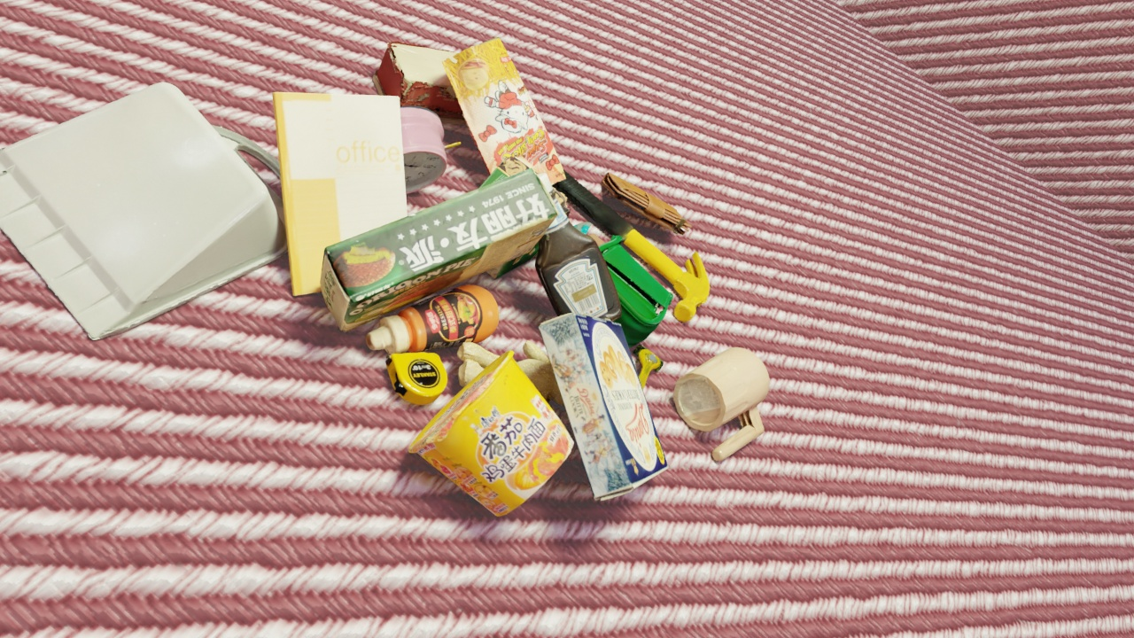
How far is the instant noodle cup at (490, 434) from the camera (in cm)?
79.3
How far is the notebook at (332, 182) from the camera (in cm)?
87.2
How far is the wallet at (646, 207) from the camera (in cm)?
123.1
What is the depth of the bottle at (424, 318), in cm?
88.0
